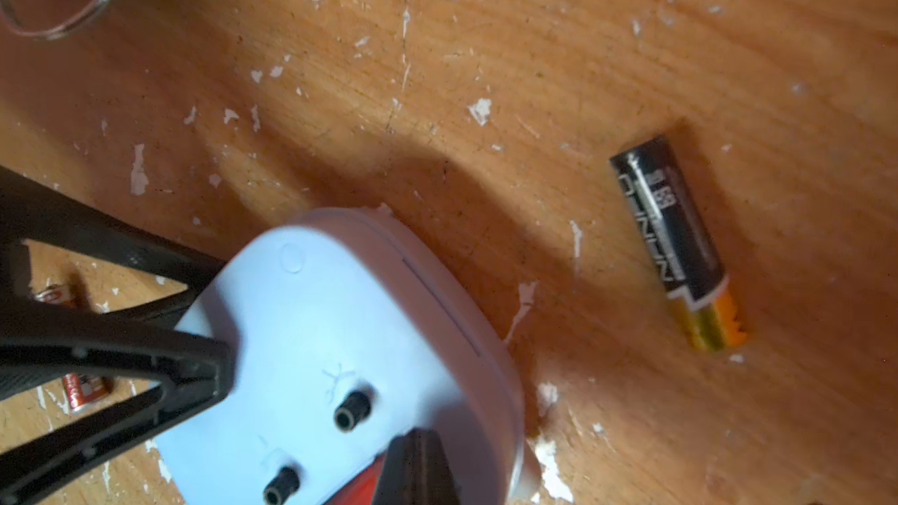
If sunlight bounced off a mirror at the pale blue alarm at x=343, y=332 and landed on the black battery at x=678, y=243, which way in the frame would the reflected light travel, left or right?
=> right
Is the black battery at x=678, y=243 neither right of the centre nor in the exact middle of the photo?
=> no
